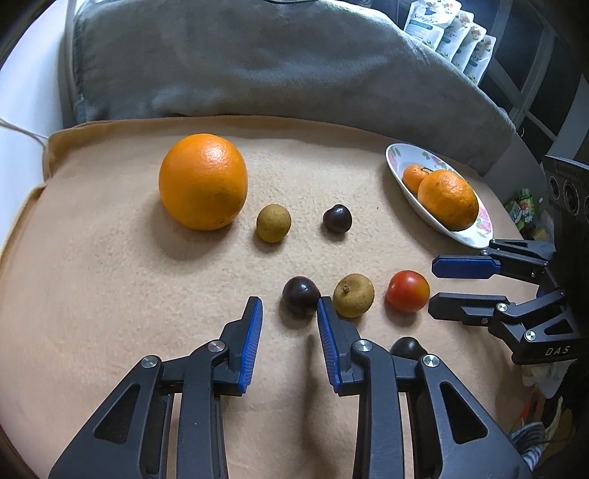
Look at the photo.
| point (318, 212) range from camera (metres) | 0.190 |
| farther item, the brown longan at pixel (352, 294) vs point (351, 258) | point (351, 258) |
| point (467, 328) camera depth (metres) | 0.149 |
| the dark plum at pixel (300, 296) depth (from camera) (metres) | 0.125 |
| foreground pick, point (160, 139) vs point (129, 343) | point (129, 343) |
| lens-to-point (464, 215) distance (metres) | 0.166 |
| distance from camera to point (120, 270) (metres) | 0.119 |
